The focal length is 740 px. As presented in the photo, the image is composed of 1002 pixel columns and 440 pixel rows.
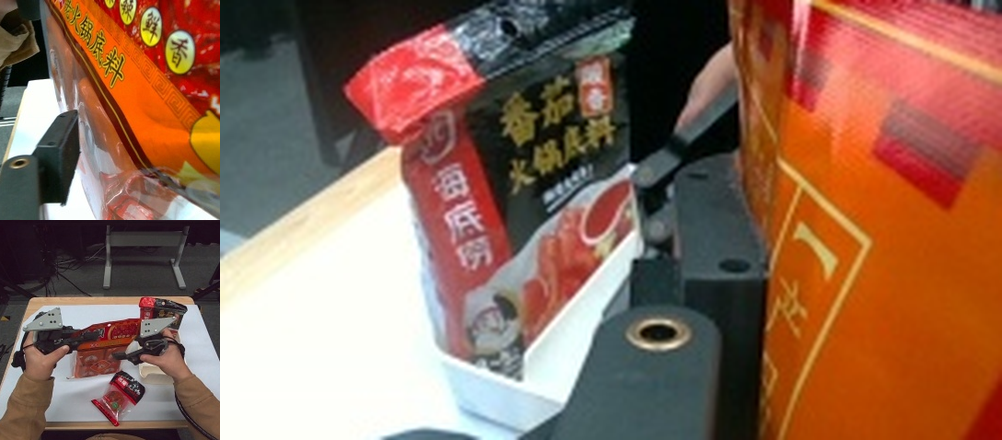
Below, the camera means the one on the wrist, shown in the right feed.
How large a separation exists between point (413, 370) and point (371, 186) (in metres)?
0.26

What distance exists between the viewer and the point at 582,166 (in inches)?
16.49

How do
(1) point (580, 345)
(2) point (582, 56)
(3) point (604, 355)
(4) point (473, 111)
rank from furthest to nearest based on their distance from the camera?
(1) point (580, 345)
(2) point (582, 56)
(4) point (473, 111)
(3) point (604, 355)

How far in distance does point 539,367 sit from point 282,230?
1.045ft

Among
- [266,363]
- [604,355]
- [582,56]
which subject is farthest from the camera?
[266,363]

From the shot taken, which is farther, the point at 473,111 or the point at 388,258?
the point at 388,258

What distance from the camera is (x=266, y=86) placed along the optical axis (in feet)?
8.14

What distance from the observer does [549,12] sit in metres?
0.37

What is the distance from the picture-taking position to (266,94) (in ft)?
7.98

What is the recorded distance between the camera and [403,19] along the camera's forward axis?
1.57m

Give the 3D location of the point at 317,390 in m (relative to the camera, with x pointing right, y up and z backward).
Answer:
(-0.169, -0.100, -0.446)

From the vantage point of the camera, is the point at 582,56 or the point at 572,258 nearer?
the point at 582,56

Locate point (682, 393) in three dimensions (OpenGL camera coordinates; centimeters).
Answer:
(0.7, -1.6, -6.8)

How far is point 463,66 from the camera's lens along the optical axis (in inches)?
13.15

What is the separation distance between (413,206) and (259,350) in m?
0.20

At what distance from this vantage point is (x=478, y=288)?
0.39 meters

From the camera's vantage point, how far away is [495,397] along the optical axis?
0.39m

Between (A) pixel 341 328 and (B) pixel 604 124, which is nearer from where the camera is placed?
(B) pixel 604 124

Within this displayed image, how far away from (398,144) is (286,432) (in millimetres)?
202

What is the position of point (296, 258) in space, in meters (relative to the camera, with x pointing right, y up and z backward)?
(-0.232, -0.029, -0.579)

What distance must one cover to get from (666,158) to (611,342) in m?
0.16

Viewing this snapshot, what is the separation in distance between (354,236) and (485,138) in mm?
258

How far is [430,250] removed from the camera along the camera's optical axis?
0.36 meters
